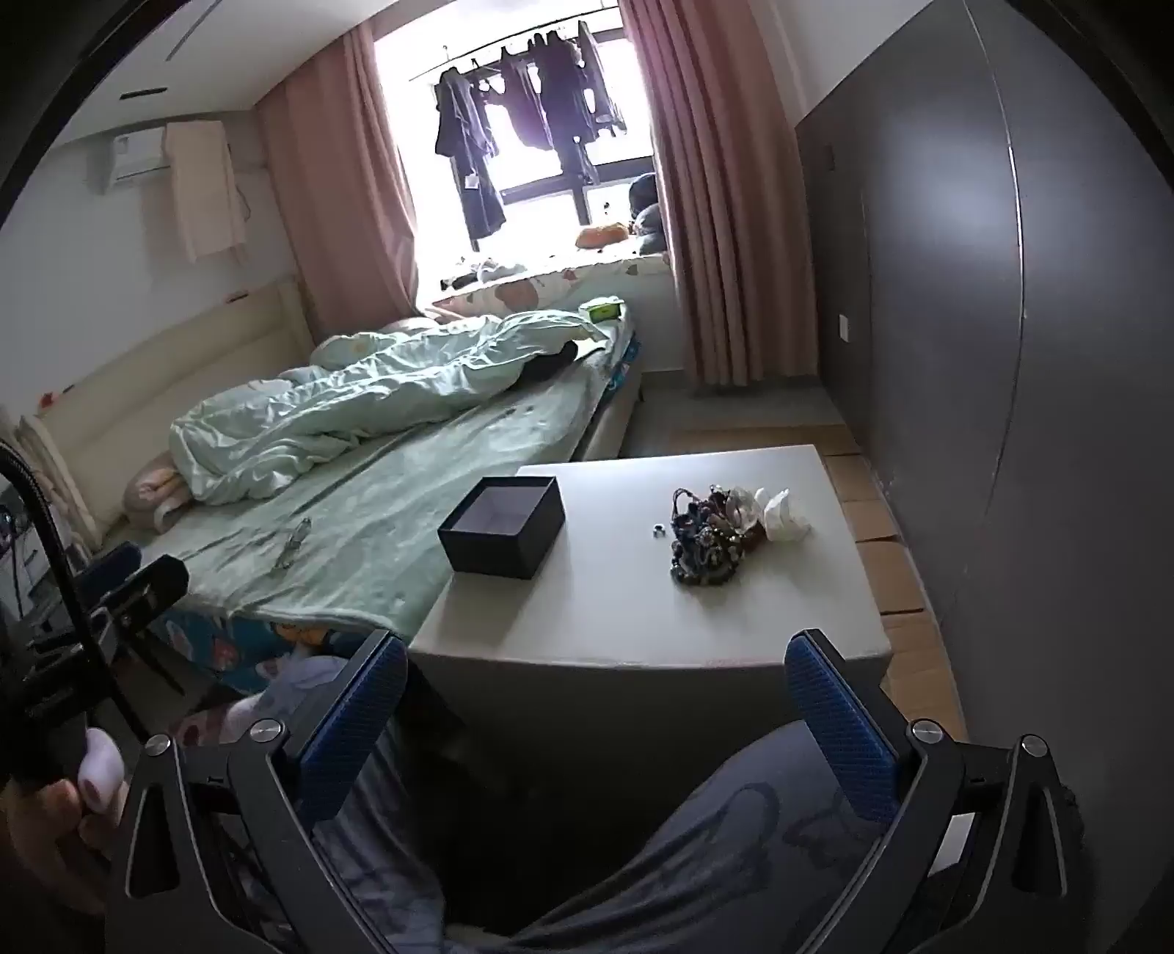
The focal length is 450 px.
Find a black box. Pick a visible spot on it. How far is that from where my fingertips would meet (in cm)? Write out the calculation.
Where the fingertips would meet: at (596, 631), depth: about 12.9 cm
Black box: at (503, 528), depth: about 45.3 cm
Forward = object depth - fingertip depth = 45.3 - 12.9 = 32.4 cm
Right of the fingertips: about -9.1 cm
Down from the fingertips: about -1.4 cm
Straight-line distance = sqrt(forward^2 + right^2 + down^2) = sqrt(32.4^2 + (-9.1)^2 + (-1.4)^2) = 33.7 cm
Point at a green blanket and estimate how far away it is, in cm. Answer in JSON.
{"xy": [258, 435], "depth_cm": 106.1}
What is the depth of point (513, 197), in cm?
243.3
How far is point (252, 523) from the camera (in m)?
0.761
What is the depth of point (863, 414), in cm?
125.3
